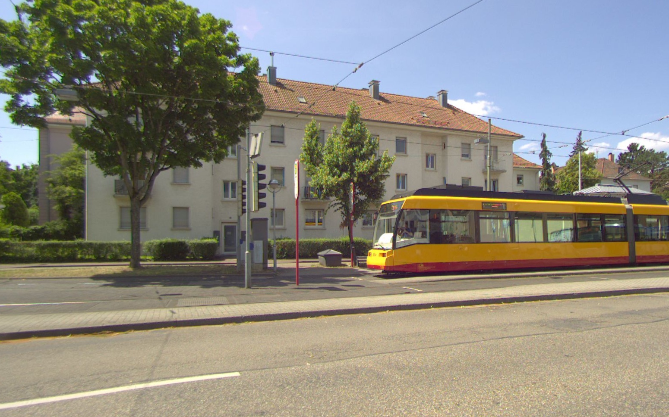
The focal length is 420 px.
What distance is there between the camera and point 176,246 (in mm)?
24443

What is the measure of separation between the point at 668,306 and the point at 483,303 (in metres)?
3.56

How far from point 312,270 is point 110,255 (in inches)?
507

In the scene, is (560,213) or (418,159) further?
(418,159)

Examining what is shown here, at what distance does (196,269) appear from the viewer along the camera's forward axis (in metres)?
16.6

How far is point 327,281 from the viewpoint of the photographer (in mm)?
12940

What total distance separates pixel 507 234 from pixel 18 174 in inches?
2623

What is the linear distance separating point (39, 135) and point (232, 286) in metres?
39.0

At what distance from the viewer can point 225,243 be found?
99.6 feet

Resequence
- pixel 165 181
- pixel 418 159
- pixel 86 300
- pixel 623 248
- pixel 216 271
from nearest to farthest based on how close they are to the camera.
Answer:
pixel 86 300 < pixel 216 271 < pixel 623 248 < pixel 165 181 < pixel 418 159

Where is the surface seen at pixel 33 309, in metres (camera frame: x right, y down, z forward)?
(-5.94, 1.94, 8.71)

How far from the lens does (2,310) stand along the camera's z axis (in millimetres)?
8648

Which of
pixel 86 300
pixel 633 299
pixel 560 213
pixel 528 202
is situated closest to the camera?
pixel 633 299

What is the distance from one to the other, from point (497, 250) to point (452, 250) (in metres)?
2.22

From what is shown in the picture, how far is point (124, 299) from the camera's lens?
392 inches

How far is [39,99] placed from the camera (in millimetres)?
16761

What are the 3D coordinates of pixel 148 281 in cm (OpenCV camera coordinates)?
(-584, 224, 1366)

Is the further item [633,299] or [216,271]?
[216,271]

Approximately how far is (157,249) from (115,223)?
5.10m

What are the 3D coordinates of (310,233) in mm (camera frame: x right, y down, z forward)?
(-1709, 1773, 31661)

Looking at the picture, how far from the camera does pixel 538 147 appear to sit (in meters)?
54.8

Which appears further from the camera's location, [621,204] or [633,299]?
[621,204]

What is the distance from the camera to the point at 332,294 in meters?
10.5
